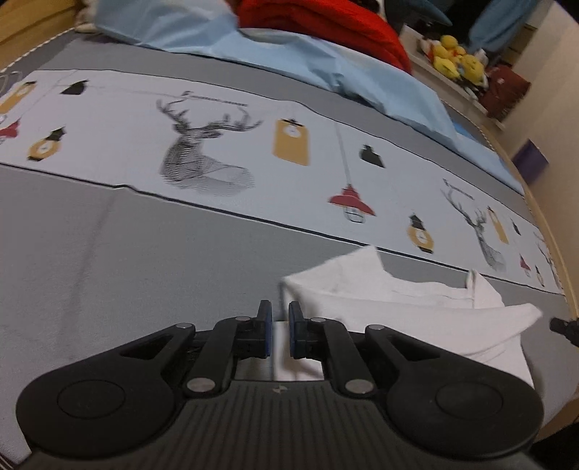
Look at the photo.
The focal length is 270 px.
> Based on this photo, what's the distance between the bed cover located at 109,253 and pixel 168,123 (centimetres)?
23.4
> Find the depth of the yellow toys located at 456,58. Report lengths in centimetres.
99.0
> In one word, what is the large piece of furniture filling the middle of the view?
Bed
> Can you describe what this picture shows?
A black gripper is in front of a crumpled white garment on a grey bed, with a pale sheet printed with deer and other figures running across it and red and light blue fabric near the far edge.
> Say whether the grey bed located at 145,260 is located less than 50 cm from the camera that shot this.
yes
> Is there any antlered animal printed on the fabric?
Yes, there is.
